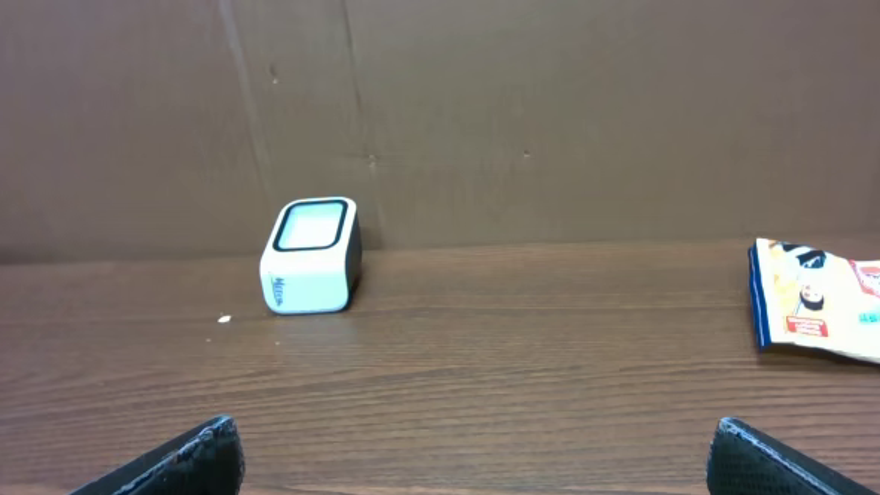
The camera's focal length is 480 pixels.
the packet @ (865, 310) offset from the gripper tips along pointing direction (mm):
257
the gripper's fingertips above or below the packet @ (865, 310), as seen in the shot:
below
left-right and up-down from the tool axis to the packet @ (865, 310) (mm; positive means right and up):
(307, -116)
